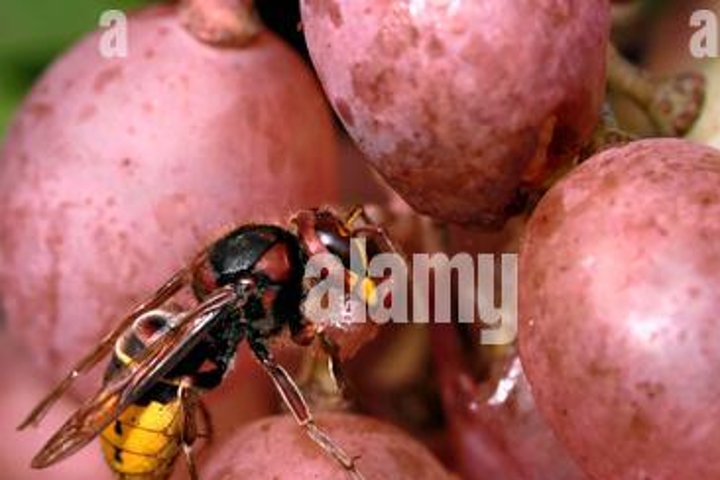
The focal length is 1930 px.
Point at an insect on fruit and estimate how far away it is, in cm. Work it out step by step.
Pixel: (205, 355)
Endpoints: (32, 465), (366, 221)
Span in the image = sqrt((366 - 32)^2 + (465 - 221)^2) = 414 px
Physical span: about 2.9 cm
Distance from the camera = focal length * physical span / span in the image = 1930 * 2.9 / 414 = 13.5 cm
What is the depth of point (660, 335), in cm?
11.1
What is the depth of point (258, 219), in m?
0.136
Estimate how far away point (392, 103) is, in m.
0.118
